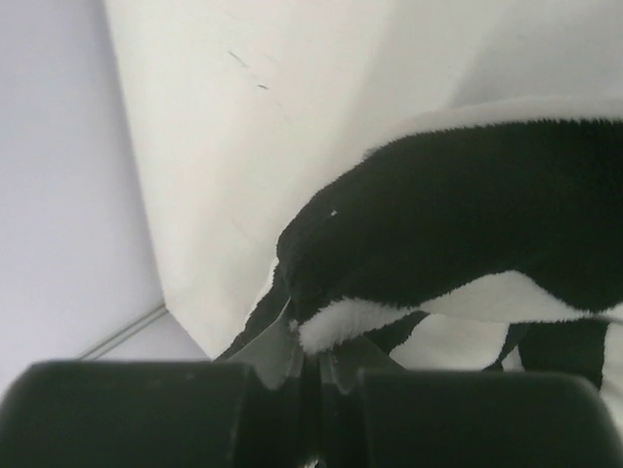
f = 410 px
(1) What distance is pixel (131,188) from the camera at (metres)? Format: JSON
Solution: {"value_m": 0.741}
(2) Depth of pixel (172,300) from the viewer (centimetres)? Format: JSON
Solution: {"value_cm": 102.7}
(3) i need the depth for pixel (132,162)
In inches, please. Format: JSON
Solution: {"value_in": 27.9}
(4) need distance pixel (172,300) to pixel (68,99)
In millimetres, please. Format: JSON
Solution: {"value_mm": 588}
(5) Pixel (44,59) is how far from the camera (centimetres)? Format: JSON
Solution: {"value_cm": 50.9}
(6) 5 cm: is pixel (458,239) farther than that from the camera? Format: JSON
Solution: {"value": true}
